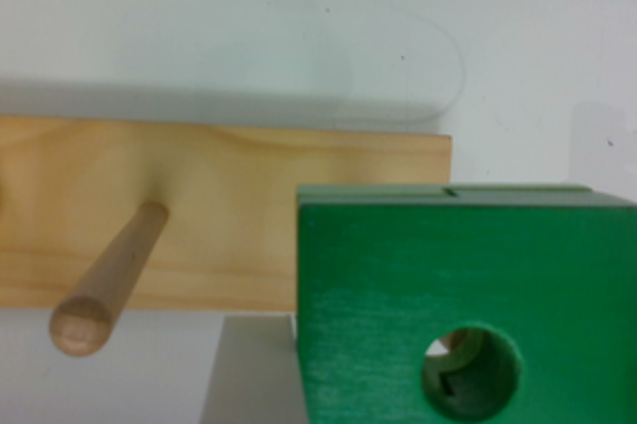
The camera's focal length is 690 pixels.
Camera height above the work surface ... 33.6 cm
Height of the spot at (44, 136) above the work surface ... 2.1 cm
